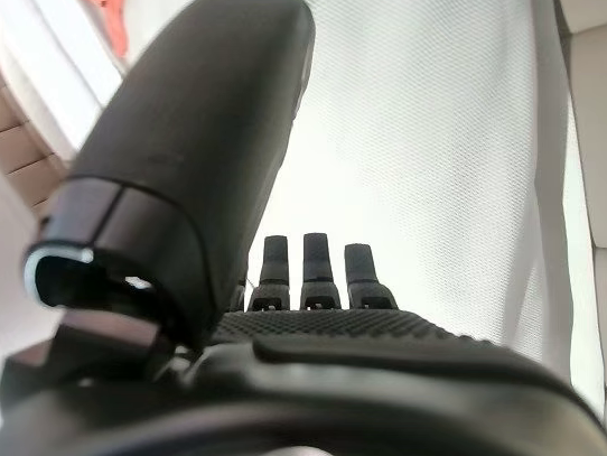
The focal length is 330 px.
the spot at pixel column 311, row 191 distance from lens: 14.8 inches
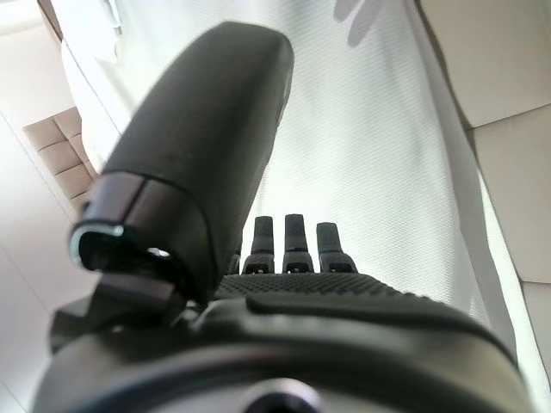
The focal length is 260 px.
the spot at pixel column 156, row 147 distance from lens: 2.1 inches
